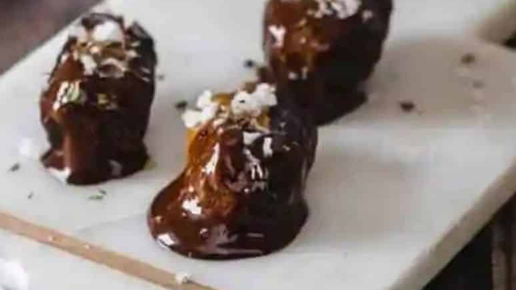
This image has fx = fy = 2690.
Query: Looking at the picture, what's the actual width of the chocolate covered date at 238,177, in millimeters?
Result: 34
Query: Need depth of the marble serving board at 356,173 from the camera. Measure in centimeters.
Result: 69
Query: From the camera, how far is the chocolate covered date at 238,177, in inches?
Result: 26
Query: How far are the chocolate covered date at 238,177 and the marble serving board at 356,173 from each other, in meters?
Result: 0.05
